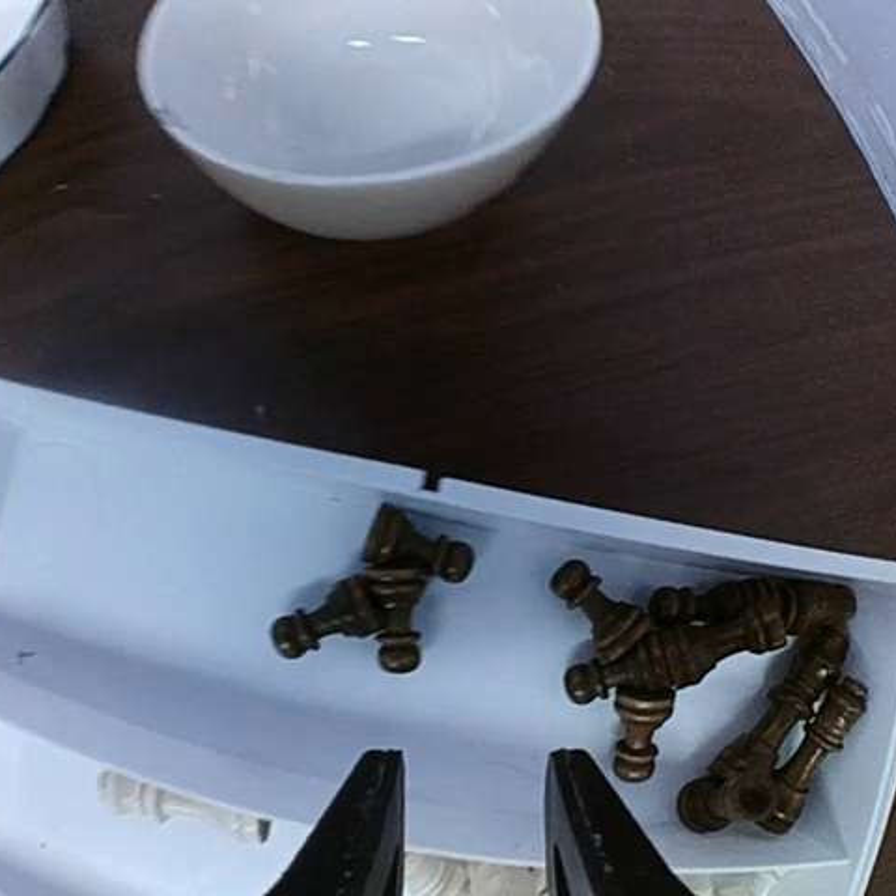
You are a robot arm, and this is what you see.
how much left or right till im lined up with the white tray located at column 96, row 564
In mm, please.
Left by 106 mm.

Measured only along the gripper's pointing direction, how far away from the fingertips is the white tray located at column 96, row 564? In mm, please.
67 mm.

